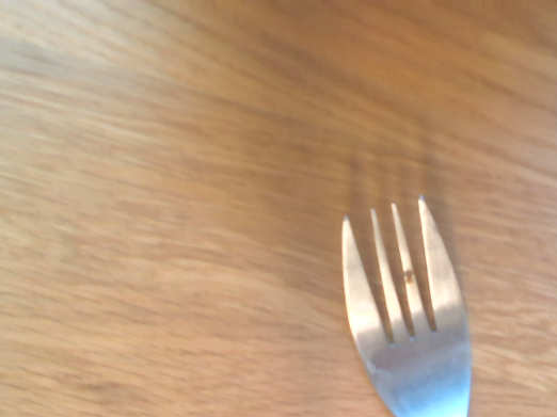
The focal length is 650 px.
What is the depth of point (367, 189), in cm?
17.1
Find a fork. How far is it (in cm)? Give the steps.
Position in the image: (420, 372)
Edge pixels: (368, 374), (469, 348)
Size in the image = √((469 − 368)² + (374 − 348)²) = 104 px
Real size ≈ 2.8 cm
Depth = focal length × real size ÷ size in the image = 650 × 2.8 ÷ 104 = 17.5 cm
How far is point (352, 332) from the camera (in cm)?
17.1
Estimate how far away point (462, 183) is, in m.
0.17
